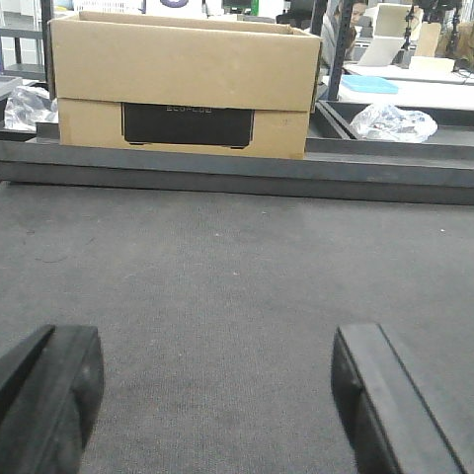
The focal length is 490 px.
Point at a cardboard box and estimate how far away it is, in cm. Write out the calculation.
Position in the image: (146, 83)
Edges: (56, 76), (313, 93)
Span in pixels = √((313 - 56)² + (93 - 76)²) = 258 px
True span ≈ 45.3 cm
Depth = focal length · true span / span in pixels = 490 · 45.3 / 258 = 86.0 cm
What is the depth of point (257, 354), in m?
0.55
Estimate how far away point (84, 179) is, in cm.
91.4
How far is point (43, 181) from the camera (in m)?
0.91
